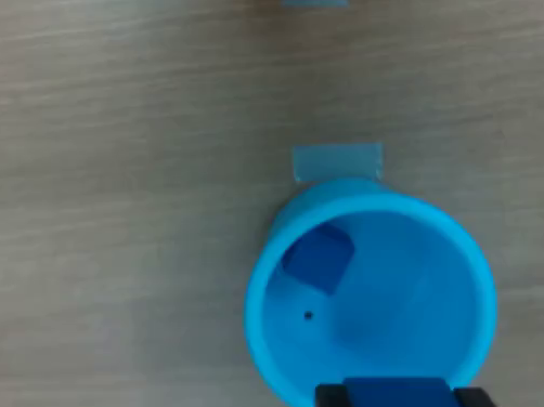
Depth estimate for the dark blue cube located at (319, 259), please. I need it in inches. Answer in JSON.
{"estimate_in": 11.9}

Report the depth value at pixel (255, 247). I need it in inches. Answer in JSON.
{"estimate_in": 13.1}

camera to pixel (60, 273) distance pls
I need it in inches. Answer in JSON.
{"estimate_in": 13.2}

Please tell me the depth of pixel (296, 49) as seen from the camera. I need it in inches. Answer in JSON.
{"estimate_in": 12.3}

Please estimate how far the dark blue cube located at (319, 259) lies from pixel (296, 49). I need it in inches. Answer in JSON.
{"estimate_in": 3.9}

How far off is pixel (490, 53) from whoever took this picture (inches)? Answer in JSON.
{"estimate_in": 12.4}

